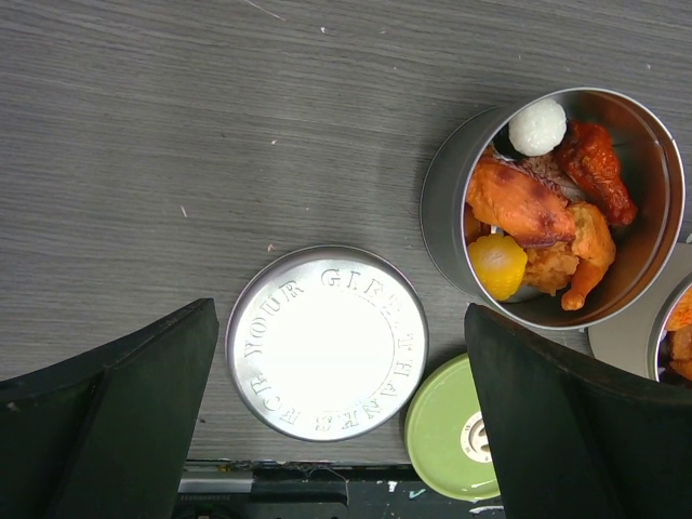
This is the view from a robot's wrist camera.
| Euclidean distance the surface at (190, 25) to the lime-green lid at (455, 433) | 31 cm |
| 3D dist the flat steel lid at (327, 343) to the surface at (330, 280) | 4 cm |
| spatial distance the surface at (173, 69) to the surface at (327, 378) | 21 cm |
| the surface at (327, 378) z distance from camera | 28 cm |
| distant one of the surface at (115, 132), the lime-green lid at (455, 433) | the lime-green lid at (455, 433) |
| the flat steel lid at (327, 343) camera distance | 27 cm |
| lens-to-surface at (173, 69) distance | 24 cm |
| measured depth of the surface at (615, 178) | 26 cm |
